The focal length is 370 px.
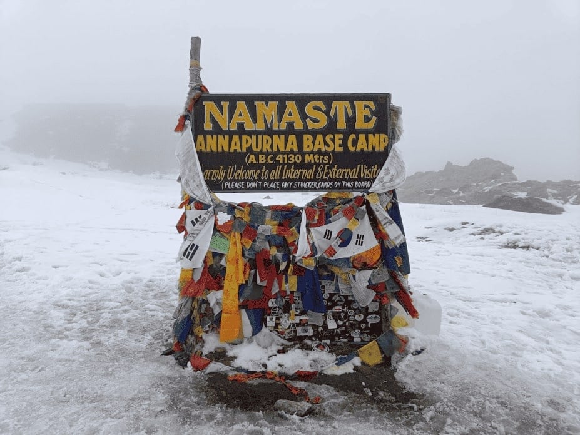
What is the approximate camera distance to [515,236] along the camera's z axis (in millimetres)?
11289

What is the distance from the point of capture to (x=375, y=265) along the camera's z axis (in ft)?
14.8

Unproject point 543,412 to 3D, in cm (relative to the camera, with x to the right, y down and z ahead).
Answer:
(238, 184, 350)

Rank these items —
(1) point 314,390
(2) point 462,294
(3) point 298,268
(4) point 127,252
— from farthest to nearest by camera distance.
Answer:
(4) point 127,252 > (2) point 462,294 > (3) point 298,268 > (1) point 314,390

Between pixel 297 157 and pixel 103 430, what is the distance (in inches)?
126

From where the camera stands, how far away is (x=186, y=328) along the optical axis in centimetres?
441

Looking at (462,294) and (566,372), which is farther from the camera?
(462,294)

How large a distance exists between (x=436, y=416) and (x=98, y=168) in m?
77.9

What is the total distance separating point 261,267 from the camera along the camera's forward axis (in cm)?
435

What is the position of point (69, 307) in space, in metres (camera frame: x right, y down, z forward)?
(-3.41, 1.38, 5.74)

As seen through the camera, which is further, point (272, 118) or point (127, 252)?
point (127, 252)

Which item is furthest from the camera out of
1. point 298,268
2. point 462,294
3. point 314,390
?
point 462,294

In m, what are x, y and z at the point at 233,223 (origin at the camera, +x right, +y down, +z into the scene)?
(-0.67, 0.07, 4.36)

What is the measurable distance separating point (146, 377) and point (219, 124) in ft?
9.39

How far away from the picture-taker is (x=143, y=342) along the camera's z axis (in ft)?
15.6

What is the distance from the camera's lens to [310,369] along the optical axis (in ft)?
13.6

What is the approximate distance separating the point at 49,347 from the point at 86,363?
691 mm

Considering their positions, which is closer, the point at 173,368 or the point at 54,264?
the point at 173,368

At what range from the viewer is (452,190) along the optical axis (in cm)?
4500

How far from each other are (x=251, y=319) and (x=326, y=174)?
6.36 ft

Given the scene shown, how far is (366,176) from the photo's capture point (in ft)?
14.5

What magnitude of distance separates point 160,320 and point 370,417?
11.0 feet

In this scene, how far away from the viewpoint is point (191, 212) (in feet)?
14.6
